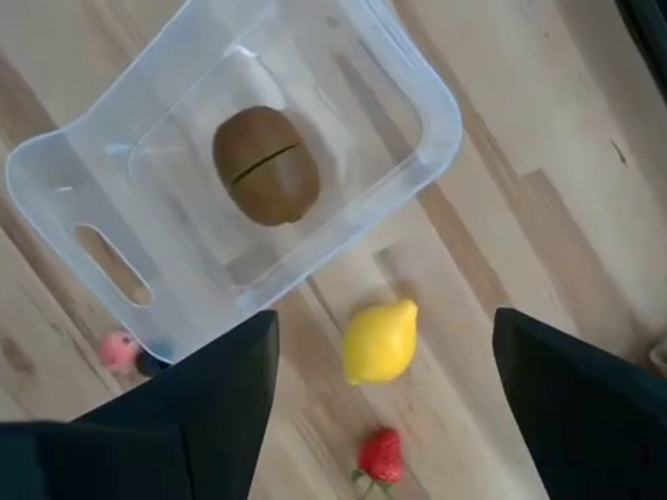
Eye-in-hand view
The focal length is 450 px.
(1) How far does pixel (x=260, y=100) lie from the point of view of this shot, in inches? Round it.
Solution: Approx. 11 in.
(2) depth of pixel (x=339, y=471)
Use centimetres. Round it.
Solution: Approx. 34 cm.
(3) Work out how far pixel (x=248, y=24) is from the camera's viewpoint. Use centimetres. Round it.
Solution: Approx. 27 cm.
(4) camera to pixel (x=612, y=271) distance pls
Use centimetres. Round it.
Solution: Approx. 26 cm.
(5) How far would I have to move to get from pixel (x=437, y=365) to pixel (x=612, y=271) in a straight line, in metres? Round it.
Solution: Approx. 0.12 m.
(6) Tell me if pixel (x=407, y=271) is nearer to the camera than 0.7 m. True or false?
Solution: True.
